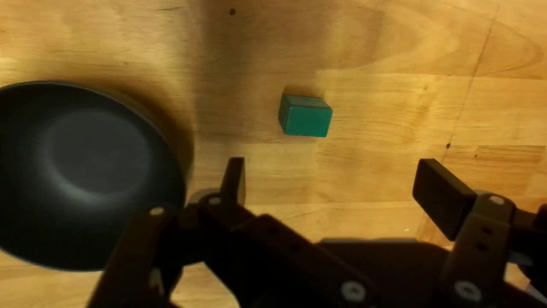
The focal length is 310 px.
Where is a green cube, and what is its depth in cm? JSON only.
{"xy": [307, 119], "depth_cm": 28.2}
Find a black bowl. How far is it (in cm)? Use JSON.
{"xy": [99, 149], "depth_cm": 29.7}
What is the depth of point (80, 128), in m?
0.29
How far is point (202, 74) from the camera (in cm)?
28.5
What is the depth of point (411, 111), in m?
0.33
